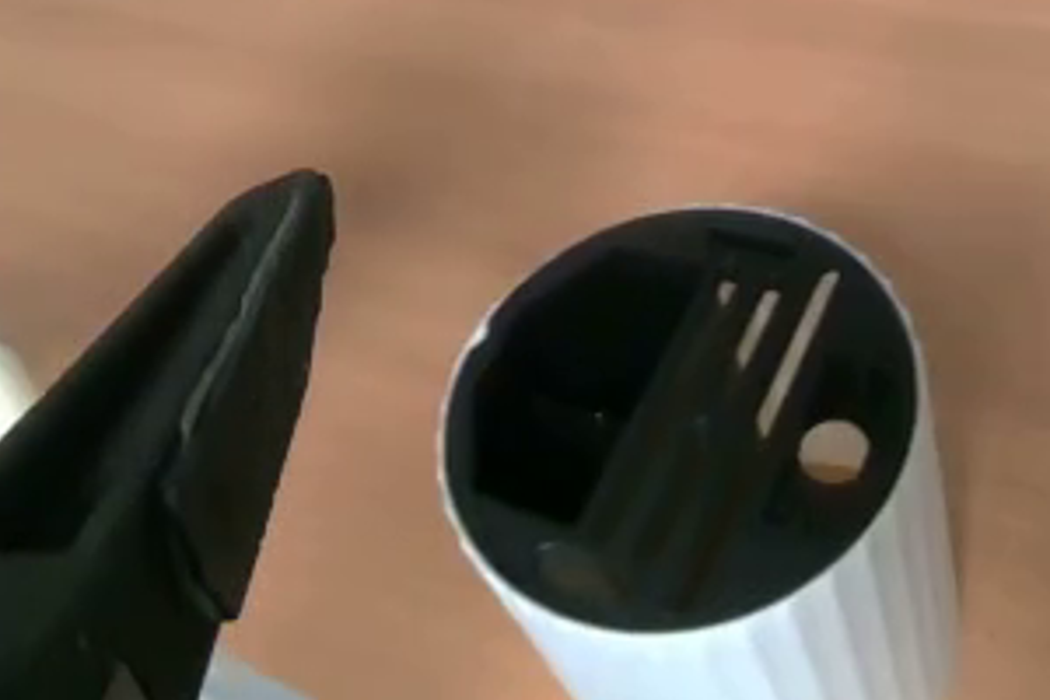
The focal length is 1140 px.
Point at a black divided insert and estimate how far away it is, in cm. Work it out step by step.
Position in the image: (677, 432)
Opposite edges: (446, 420), (915, 420)
Size in pixels = 915 - 446 = 469 px
True size ≈ 14.1 cm
Distance from the camera = focal length · true size / size in pixels = 1140 · 14.1 / 469 = 34.3 cm
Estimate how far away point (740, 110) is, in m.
0.72
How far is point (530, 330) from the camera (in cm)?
37.6
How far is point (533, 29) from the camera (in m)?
0.82
